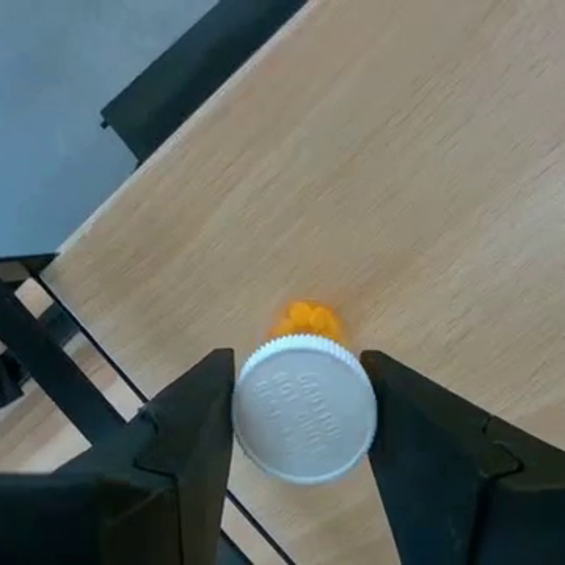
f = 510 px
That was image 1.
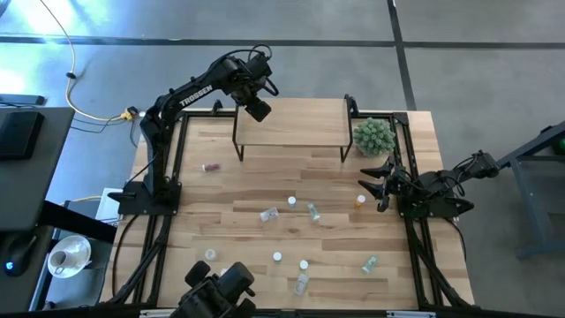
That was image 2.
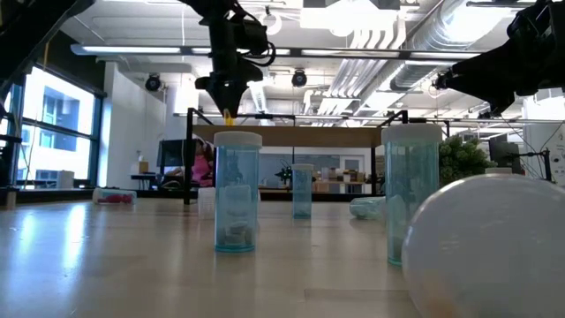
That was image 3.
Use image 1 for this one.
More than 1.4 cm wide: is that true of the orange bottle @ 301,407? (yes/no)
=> Yes
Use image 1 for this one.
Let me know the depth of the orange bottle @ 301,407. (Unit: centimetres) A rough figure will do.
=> 9 cm
